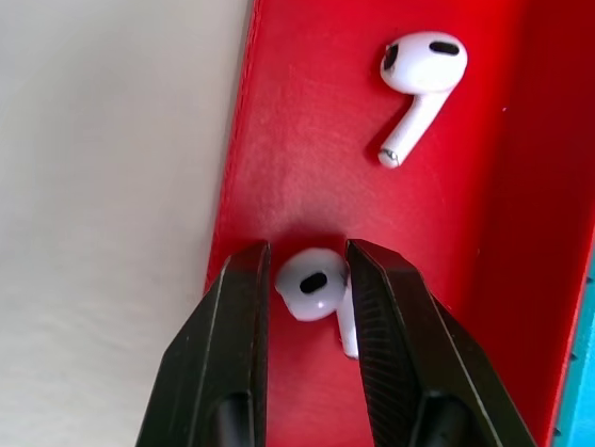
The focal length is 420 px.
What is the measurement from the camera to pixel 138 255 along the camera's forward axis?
10.7cm

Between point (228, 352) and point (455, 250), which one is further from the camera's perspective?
point (455, 250)

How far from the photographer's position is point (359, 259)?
0.09 metres

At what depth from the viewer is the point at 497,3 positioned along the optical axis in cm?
11.9

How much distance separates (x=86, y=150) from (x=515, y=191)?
0.11m

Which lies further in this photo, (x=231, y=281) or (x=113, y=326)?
(x=113, y=326)

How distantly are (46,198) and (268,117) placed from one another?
0.193ft

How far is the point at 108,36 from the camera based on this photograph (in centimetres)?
10.0

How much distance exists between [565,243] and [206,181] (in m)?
0.09

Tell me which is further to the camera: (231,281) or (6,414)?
(6,414)

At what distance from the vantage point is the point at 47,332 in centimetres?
10.4

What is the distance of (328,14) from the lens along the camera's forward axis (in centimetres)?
10.8

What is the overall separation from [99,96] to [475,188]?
10.5 centimetres

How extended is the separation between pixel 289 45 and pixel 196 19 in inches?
0.96

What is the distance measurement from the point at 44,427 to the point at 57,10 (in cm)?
10.5

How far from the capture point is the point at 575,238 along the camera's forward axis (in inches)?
3.92

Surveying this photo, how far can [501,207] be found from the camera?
0.12m

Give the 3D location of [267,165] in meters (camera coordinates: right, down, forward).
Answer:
(-0.008, -0.015, 0.109)

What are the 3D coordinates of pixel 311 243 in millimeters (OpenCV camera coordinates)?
(4, 5, 113)

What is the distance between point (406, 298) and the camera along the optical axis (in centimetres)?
7.1

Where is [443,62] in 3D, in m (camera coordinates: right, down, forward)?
(0.035, -0.039, 0.101)
